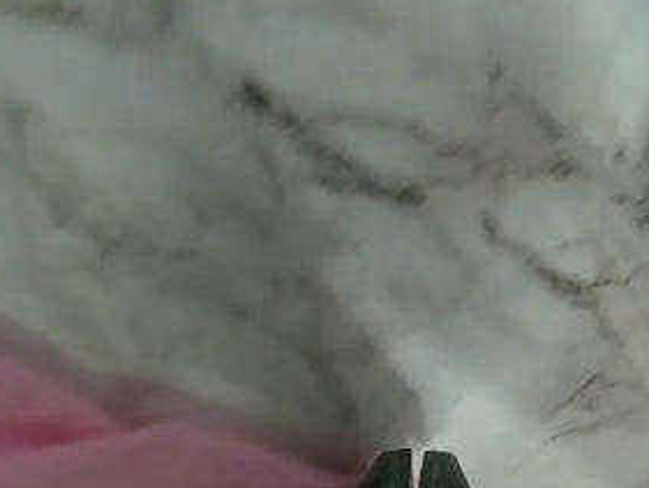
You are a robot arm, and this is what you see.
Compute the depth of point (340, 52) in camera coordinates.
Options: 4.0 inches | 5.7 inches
4.0 inches
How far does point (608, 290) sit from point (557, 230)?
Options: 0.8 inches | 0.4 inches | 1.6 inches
0.8 inches
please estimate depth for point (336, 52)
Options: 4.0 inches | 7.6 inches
4.0 inches
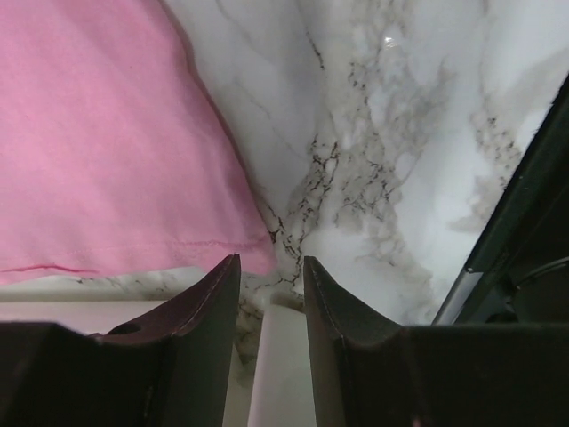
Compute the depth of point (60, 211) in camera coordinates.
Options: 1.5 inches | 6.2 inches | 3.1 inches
6.2 inches
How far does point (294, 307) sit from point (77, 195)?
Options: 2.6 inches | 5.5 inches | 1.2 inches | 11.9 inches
5.5 inches
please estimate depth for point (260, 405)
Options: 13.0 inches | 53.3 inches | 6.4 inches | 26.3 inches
6.4 inches
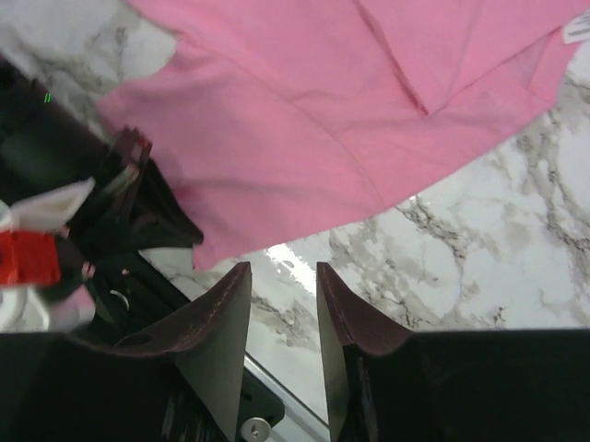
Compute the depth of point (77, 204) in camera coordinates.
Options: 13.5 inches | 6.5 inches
6.5 inches
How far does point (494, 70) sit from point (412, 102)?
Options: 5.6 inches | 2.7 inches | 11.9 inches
2.7 inches
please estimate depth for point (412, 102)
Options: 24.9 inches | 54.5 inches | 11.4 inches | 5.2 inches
11.4 inches
